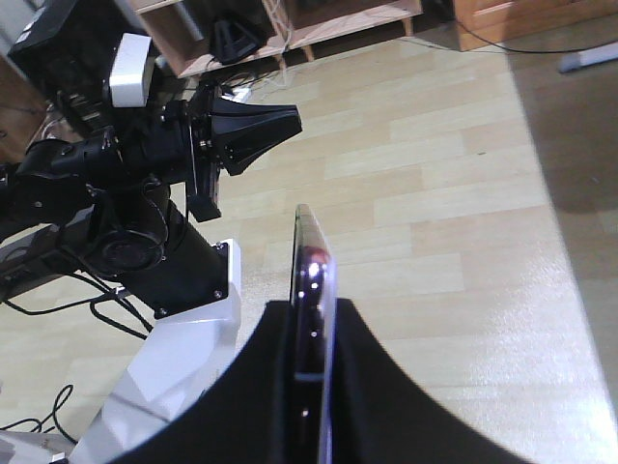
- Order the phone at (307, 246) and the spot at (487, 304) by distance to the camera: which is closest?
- The phone at (307, 246)
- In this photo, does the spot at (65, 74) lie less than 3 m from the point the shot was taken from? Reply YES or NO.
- YES
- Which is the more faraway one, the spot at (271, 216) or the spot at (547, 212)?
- The spot at (271, 216)
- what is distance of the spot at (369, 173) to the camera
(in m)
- Around 1.68 m
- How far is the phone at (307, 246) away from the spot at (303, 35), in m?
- Around 2.26 m
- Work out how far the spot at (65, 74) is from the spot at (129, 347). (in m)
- Around 1.20 m
